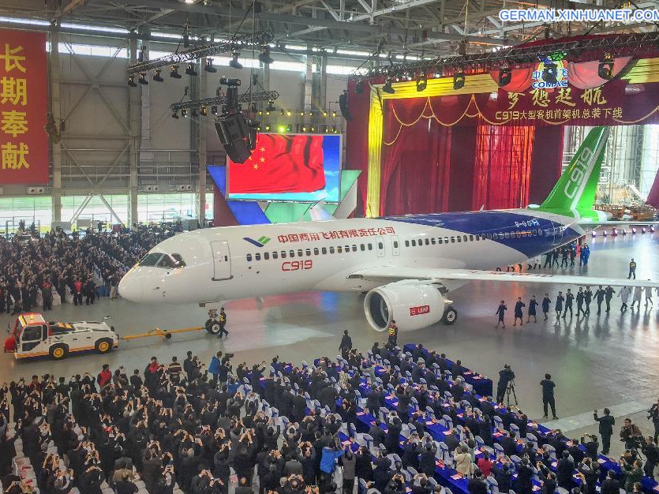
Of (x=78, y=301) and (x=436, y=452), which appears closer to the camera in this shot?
(x=436, y=452)

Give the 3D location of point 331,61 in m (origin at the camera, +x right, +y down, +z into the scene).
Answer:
(0.16, -13.11, 47.76)

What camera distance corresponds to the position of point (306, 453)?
38.5ft

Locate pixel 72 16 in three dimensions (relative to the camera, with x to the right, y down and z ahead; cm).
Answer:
(-1422, -1272, 3725)

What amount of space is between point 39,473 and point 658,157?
212ft

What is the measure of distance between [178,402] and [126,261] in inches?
650

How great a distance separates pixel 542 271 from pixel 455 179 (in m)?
8.91

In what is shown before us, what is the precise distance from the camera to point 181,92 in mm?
42152

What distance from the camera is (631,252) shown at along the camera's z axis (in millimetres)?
37823

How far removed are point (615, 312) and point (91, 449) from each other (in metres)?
19.5

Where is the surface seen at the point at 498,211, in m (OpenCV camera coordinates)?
(6.99, -1.49, 28.12)

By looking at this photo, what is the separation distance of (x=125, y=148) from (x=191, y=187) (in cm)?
492

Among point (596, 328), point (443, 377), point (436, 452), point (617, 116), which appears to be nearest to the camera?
point (436, 452)

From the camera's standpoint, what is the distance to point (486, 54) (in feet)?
83.2

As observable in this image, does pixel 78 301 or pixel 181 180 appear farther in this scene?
pixel 181 180

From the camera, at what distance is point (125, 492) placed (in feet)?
34.0

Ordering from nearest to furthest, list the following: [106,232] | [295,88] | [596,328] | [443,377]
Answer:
1. [443,377]
2. [596,328]
3. [106,232]
4. [295,88]

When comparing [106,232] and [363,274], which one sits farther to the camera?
[106,232]

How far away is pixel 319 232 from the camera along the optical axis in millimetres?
22639

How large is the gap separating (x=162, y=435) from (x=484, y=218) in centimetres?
1745

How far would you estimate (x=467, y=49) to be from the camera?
156ft

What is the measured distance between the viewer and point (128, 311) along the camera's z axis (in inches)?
945

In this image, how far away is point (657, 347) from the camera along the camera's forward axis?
20.4 meters
